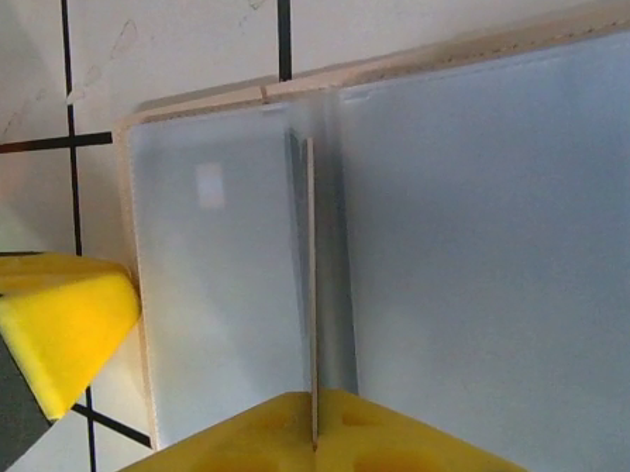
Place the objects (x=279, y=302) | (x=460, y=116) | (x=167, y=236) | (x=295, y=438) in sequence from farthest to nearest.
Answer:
(x=167, y=236)
(x=279, y=302)
(x=460, y=116)
(x=295, y=438)

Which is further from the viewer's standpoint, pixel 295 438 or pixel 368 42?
pixel 368 42

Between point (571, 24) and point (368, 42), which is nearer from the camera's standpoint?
point (571, 24)

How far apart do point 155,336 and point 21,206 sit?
104mm

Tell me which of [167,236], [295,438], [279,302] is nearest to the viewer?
[295,438]

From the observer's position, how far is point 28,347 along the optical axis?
0.133 m

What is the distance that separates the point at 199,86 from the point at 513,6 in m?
0.085

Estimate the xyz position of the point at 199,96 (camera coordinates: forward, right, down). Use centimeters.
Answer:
(15.0, -3.2, -3.8)

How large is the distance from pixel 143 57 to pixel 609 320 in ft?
0.461

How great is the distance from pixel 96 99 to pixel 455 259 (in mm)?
135

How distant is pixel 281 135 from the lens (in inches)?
4.88

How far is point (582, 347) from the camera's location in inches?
3.58

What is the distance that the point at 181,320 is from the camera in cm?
15.2

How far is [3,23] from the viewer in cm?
21.5

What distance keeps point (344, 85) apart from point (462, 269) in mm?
48

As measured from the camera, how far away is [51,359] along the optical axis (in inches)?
5.41

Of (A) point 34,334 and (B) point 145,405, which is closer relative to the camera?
(A) point 34,334

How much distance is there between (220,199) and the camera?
13.8 centimetres

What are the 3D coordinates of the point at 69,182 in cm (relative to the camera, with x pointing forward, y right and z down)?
(19.7, -8.8, -1.9)

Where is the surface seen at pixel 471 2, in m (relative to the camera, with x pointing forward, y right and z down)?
(0.102, 0.029, -0.044)

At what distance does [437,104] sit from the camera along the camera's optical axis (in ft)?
0.332

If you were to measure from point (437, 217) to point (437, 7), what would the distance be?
41 millimetres

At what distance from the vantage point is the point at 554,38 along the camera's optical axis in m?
0.094
